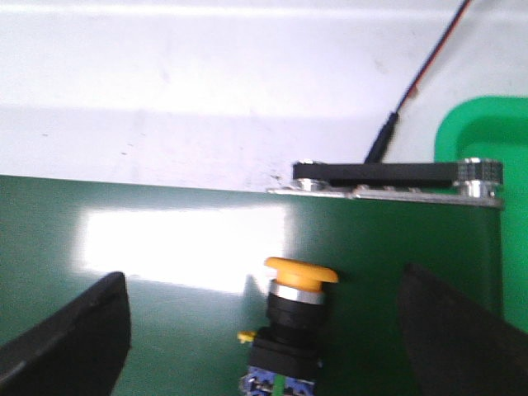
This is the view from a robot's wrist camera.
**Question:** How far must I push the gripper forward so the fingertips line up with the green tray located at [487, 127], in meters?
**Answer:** Still 0.175 meters.

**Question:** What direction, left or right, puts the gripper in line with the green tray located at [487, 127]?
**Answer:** From what I can see, right.

